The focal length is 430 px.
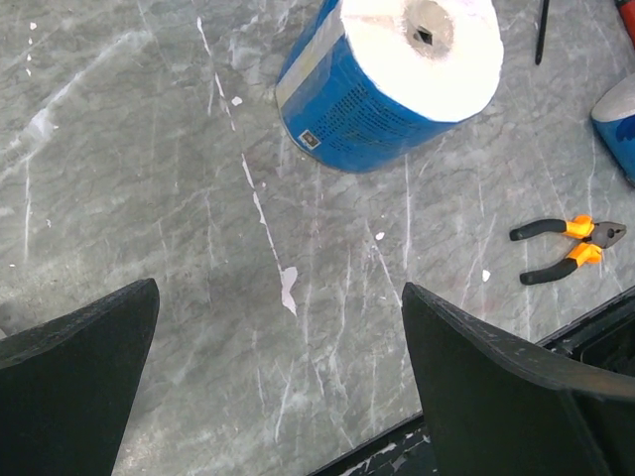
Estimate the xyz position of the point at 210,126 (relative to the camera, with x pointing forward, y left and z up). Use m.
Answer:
(0.284, 0.072, 0.075)

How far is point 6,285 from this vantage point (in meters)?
0.224

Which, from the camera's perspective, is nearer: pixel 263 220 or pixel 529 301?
pixel 263 220

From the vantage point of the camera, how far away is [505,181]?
390 millimetres

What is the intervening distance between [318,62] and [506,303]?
10.15 inches

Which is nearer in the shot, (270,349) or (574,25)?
(270,349)

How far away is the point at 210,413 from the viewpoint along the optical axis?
26.1 cm

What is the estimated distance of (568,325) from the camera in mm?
400

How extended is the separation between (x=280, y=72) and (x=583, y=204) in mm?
324

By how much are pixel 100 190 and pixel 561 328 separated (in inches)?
15.56

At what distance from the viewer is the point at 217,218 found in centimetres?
27.8

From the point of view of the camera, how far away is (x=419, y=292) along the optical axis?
13.7cm

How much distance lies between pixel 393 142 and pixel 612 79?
365mm

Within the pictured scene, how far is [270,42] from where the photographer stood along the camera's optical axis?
31.1 centimetres

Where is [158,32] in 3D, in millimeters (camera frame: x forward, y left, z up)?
(278, 106, 137)

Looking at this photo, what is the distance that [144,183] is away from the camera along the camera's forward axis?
0.859 feet

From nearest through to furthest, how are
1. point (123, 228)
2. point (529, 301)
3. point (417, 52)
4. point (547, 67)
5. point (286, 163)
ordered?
point (417, 52), point (123, 228), point (286, 163), point (529, 301), point (547, 67)

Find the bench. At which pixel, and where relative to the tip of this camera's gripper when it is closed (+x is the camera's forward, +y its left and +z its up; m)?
(124, 198), offset (0.107, 0.104, 0.042)

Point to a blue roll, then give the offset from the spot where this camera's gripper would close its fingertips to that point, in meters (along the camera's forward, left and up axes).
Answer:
(372, 109), offset (0.086, -0.043, 0.088)
